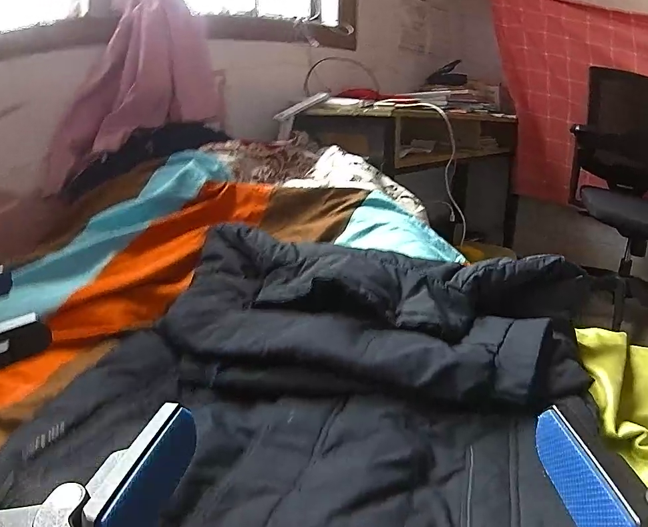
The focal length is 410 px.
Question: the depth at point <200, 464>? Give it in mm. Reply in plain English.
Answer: Looking through the camera, point <200, 464> is about 274 mm away.

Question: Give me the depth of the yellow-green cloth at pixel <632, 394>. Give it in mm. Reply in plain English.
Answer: From the lens, the yellow-green cloth at pixel <632, 394> is about 349 mm away.

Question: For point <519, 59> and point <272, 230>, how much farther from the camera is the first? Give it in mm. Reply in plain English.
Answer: The range offset of point <519, 59> beyond point <272, 230> is 788 mm.

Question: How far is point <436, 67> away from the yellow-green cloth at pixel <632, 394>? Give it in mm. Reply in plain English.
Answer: The straight-line distance between point <436, 67> and the yellow-green cloth at pixel <632, 394> is 1655 mm.

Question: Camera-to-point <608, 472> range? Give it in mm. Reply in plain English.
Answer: In this image, the depth of point <608, 472> is roughly 64 mm.

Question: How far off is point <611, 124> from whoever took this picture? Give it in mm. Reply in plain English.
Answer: Point <611, 124> has a depth from the camera of 1187 mm.

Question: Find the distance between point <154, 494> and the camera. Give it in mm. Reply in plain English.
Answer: The image puts point <154, 494> at a depth of 81 mm.

